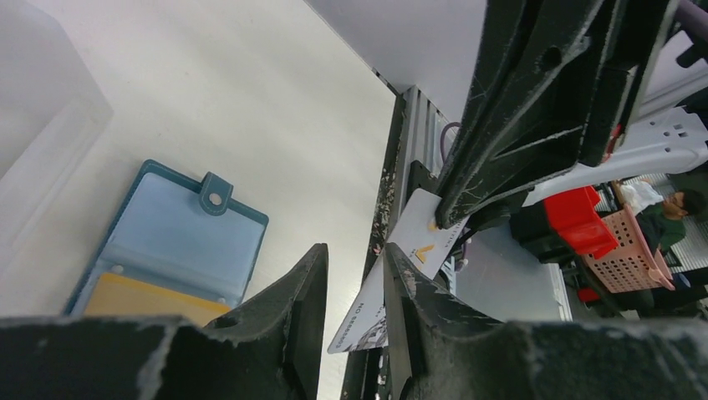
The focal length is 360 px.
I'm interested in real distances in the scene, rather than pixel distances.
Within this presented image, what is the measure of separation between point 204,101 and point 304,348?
30.9 centimetres

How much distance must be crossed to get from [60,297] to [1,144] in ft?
0.326

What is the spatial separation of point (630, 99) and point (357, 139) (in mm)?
348

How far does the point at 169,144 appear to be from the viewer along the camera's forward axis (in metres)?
0.292

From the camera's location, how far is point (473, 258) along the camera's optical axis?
22.97 inches

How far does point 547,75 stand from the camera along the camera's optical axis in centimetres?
14.0

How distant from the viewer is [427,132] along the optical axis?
645 millimetres

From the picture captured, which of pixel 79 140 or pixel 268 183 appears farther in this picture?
pixel 268 183

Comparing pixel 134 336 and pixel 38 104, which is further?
pixel 38 104

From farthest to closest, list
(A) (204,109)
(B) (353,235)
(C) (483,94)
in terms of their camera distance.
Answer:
(B) (353,235) → (A) (204,109) → (C) (483,94)

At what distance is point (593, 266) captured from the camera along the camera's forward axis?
113.8cm

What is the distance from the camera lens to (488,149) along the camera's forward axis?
155 mm

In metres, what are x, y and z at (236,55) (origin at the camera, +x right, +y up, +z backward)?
(-0.125, 0.154, -0.384)

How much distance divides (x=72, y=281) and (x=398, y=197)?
36.1 cm

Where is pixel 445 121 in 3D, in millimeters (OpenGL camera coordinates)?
(184, 158, -725)

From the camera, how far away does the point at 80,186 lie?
23.7 centimetres

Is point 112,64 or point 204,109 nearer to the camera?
point 112,64

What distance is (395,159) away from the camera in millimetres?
538

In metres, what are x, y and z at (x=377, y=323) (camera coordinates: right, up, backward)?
(0.012, -0.062, -0.181)

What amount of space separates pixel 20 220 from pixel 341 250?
25.6 centimetres

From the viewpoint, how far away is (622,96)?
15.1 cm

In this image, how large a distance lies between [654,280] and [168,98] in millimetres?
1375

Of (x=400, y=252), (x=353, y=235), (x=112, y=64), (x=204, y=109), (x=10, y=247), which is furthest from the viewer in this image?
(x=353, y=235)
